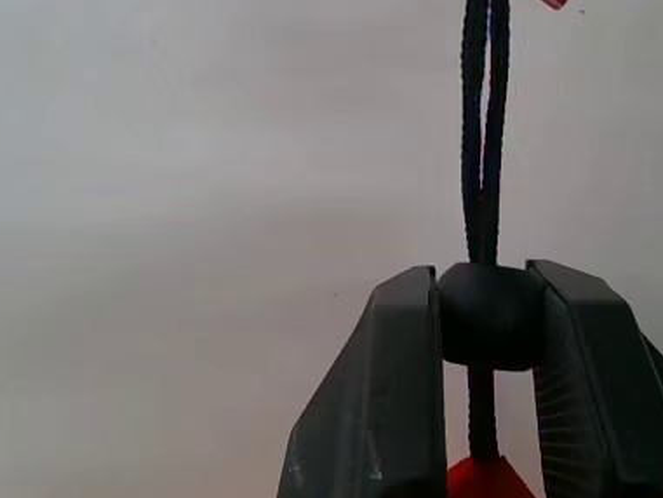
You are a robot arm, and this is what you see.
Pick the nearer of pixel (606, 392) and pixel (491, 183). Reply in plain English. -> Of pixel (606, 392) and pixel (491, 183), the lower depth value goes to pixel (606, 392).
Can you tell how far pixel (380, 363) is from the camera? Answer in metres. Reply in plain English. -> In this image, the depth of pixel (380, 363) is roughly 0.071m.
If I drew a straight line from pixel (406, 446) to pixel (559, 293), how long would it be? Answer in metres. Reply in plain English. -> The estimated distance from pixel (559, 293) to pixel (406, 446) is 0.033m.
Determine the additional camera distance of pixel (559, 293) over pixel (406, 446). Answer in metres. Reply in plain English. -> The range offset of pixel (559, 293) beyond pixel (406, 446) is 0.021m.
